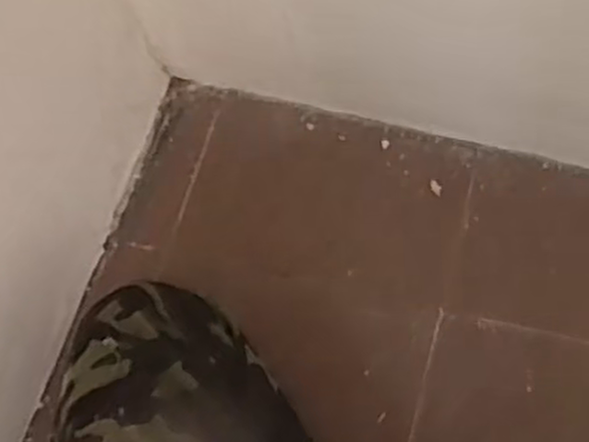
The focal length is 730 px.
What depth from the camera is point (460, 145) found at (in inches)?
31.87

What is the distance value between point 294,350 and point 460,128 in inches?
11.95

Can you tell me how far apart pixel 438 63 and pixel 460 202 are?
14.9 centimetres

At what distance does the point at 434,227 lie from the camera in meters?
0.77

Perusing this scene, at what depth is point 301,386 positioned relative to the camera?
2.414ft

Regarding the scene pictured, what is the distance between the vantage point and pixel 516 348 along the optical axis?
692mm

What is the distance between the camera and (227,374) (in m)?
0.61

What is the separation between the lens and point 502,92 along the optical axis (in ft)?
2.55

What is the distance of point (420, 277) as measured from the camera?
0.75 metres

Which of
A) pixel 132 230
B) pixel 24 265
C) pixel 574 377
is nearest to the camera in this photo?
pixel 574 377

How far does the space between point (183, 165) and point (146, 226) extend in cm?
8.0

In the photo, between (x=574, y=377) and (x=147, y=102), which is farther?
(x=147, y=102)

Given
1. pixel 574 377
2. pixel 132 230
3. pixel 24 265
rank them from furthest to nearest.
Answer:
1. pixel 132 230
2. pixel 24 265
3. pixel 574 377

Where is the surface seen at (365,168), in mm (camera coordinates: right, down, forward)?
(80, -57, 823)

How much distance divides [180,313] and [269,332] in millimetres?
152

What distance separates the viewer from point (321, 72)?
801 millimetres

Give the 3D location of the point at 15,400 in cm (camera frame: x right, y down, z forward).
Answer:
(-25.8, 17.4, 75.8)

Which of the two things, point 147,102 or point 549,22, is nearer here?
point 549,22

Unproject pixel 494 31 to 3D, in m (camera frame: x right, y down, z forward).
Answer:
(0.206, -0.194, 0.754)

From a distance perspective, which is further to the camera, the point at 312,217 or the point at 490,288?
the point at 312,217

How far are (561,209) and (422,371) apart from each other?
8.94 inches

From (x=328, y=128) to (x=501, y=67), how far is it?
20.5 centimetres

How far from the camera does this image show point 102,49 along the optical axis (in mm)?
791
